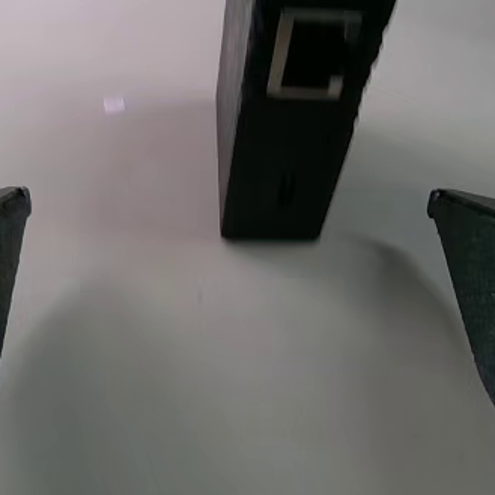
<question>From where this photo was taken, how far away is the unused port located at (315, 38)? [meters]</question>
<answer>The camera is 0.084 meters from the unused port located at (315, 38).</answer>
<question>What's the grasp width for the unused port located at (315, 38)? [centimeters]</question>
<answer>Looks like 1.1 centimeters.</answer>
